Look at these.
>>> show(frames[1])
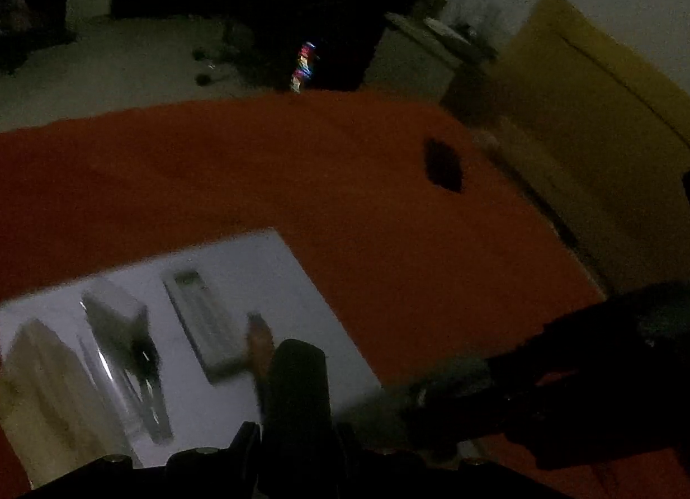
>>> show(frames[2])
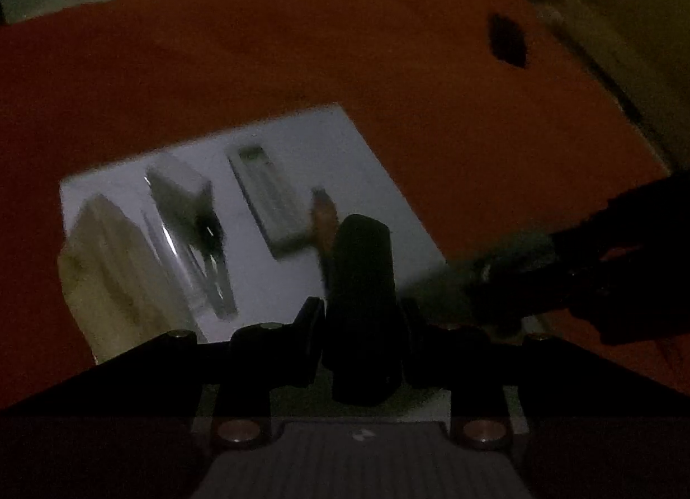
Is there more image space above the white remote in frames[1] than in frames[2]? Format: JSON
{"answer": "yes"}
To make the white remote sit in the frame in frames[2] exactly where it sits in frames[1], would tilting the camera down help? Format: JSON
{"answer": "no"}
